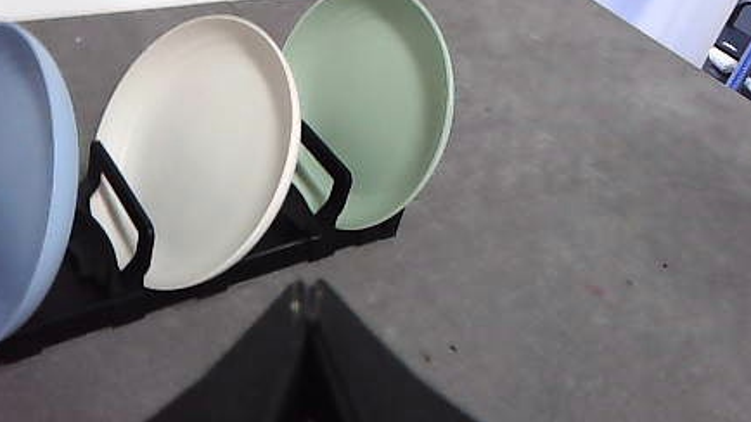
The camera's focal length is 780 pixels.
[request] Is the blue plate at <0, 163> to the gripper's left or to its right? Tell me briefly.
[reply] The blue plate at <0, 163>? left.
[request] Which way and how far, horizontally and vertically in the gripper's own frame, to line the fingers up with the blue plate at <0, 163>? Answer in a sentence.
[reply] The gripper should go 20.2 centimeters left and 11.9 centimeters down.
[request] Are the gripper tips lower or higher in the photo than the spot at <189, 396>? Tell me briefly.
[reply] In the photo, the gripper tips appear higher than the spot at <189, 396>.
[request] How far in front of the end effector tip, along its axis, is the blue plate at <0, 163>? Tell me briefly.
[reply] About 36.8 centimeters, forward only.
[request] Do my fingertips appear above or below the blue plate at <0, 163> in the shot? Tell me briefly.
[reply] In the shot, the fingertips are below the blue plate at <0, 163>.
